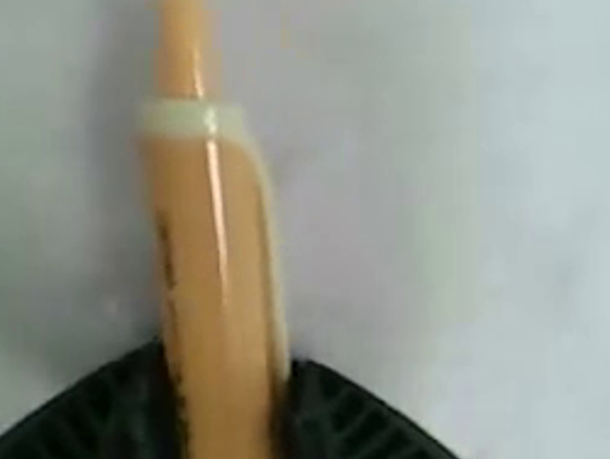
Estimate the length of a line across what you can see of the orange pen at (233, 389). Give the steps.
Real size: about 1.3 cm
Endpoints: (179, 395), (284, 384)
Size in the image = sqrt((284 - 179)^2 + (395 - 384)^2) = 106 px
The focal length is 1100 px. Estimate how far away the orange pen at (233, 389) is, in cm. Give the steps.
Depth = focal length * real size / size in the image = 1100 * 1.3 / 106 = 13.5 cm
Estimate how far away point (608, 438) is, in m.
0.158
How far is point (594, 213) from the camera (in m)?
0.148
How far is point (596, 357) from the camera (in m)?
0.154
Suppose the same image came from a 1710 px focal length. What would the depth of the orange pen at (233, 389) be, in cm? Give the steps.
Depth = focal length * real size / size in the image = 1710 * 1.3 / 106 = 21.0 cm
